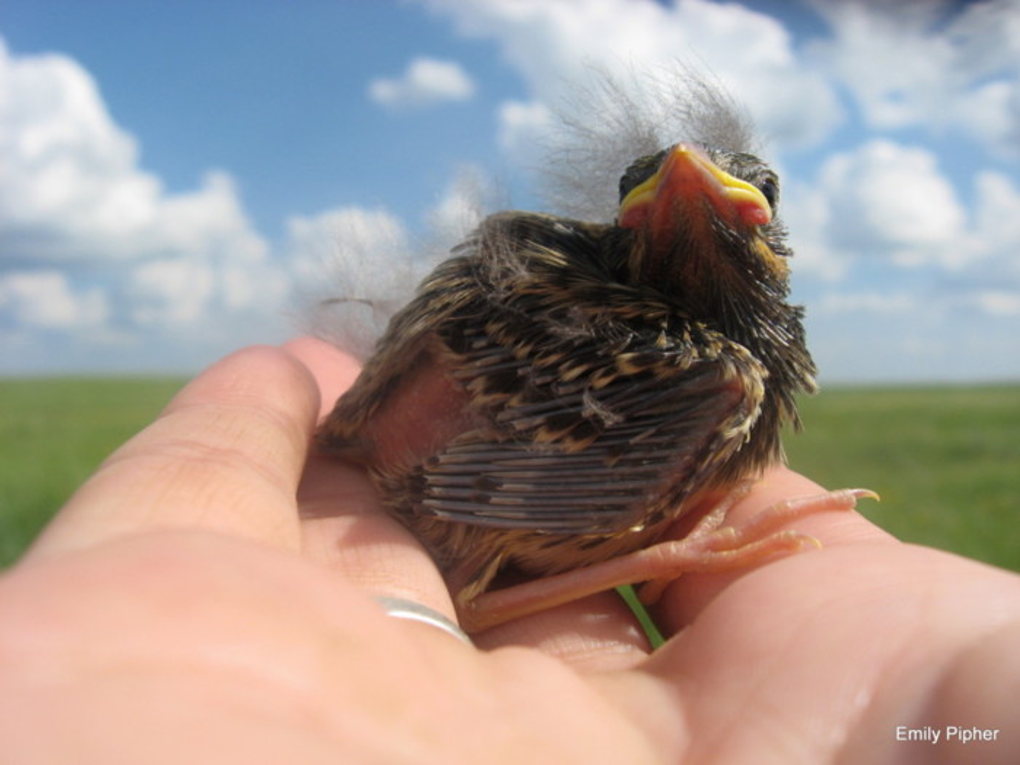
Query: How far is the silver ring from me, looking through this camera (metres)?
Result: Approximately 0.098 meters.
